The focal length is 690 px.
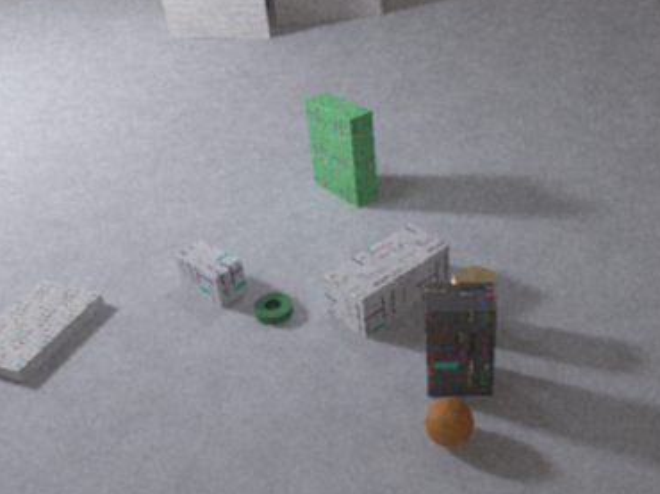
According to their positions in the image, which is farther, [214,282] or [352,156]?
[352,156]

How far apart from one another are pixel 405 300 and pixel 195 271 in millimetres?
397

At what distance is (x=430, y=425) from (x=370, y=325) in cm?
25.9

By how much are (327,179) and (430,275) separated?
449 mm

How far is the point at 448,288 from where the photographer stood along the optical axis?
100.3 cm

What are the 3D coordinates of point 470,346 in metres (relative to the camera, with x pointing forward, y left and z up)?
(0.995, -0.206, -0.146)

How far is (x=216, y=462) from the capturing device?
100.6 centimetres

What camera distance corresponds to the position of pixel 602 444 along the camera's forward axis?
3.131 ft

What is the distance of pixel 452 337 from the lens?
3.242ft

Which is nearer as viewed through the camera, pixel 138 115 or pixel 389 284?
pixel 389 284

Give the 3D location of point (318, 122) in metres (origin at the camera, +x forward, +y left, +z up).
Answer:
(1.516, 0.023, 0.275)

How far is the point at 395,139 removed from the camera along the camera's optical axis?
70.75 inches

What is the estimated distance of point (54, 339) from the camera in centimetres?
124.0

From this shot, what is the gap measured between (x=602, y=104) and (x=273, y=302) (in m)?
1.15

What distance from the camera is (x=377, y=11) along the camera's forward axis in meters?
2.69

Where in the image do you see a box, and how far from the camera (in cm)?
(461, 337), 98.7 cm

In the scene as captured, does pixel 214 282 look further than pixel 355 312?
Yes

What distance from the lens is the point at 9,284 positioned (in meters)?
1.43
